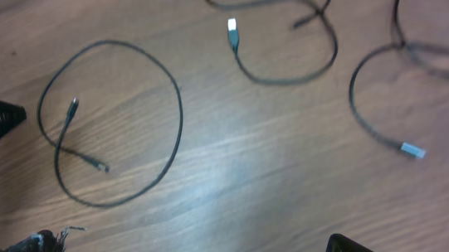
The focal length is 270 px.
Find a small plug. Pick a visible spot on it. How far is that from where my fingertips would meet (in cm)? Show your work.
Where the fingertips would meet: pixel (195, 246), depth ≈ 9.5 cm
Small plug: pixel (411, 149), depth ≈ 37.2 cm
Forward = object depth - fingertip depth = 37.2 - 9.5 = 27.7 cm
Right of the fingertips ≈ 30.0 cm
Down from the fingertips ≈ -3.3 cm
Distance = √(forward² + right² + down²) = √(27.7² + 30.0² + (-3.3)²) = 41.0 cm
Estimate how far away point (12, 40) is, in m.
0.491
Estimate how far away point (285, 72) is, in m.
0.420
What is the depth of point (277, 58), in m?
0.426
